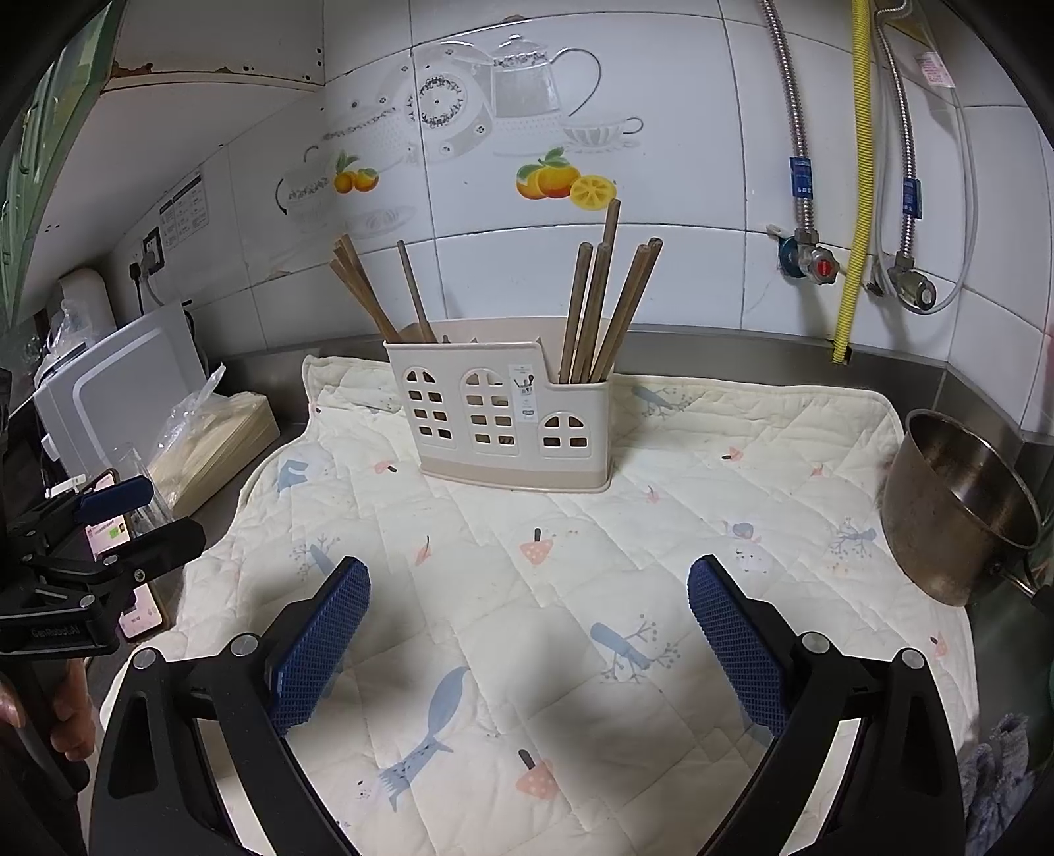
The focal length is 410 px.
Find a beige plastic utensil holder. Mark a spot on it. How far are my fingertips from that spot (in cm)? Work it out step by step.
Where the fingertips would meet: pixel (529, 558), depth ≈ 12.9 cm
Beige plastic utensil holder: pixel (488, 414), depth ≈ 33.8 cm
Ahead = object depth - fingertip depth = 33.8 - 12.9 = 20.9 cm
Right of the fingertips ≈ -3.2 cm
Down from the fingertips ≈ -6.4 cm
Straight-line distance = √(ahead² + right² + down²) = √(20.9² + (-3.2)² + (-6.4)²) = 22.1 cm
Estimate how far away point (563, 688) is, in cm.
21.0
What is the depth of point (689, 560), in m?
0.280
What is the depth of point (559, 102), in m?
0.288
